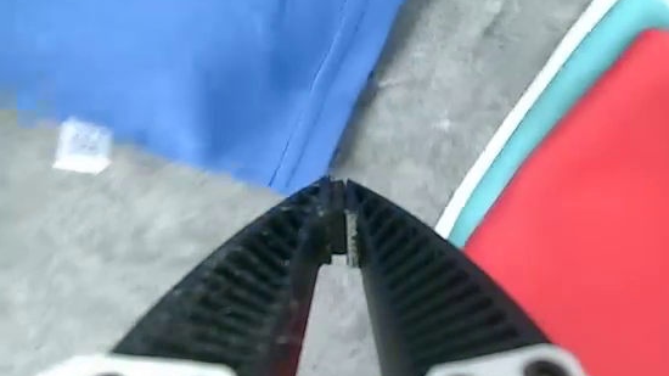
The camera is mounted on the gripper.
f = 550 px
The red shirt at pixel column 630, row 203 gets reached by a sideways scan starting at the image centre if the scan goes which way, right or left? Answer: Right
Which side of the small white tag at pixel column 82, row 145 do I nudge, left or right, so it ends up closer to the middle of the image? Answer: Left
